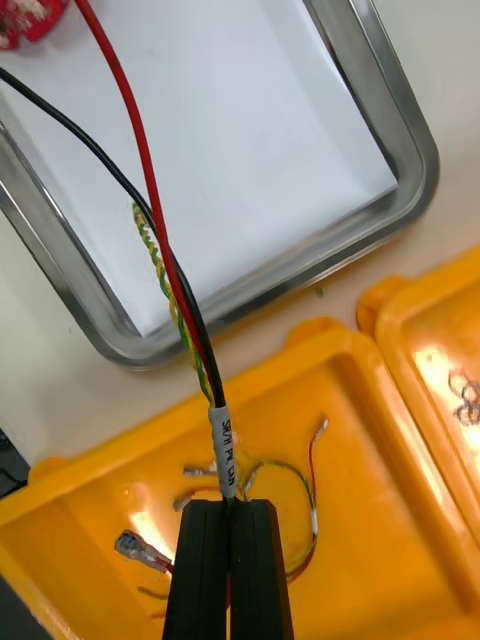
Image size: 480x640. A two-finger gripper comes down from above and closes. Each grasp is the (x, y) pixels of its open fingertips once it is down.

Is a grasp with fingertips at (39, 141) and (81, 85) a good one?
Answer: No

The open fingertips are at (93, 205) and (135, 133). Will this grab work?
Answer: Yes

